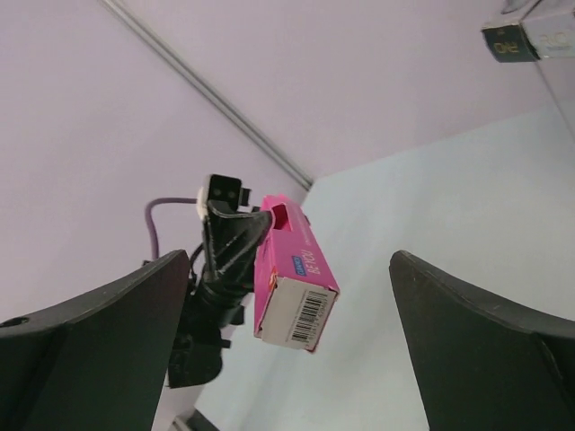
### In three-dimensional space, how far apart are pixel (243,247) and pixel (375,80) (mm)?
In the real scene, pixel (243,247) and pixel (375,80) are separated by 546 millimetres, point to point.

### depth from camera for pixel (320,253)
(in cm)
The distance between the lens and pixel (320,253) is 20.5 centimetres.

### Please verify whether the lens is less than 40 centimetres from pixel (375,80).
nope

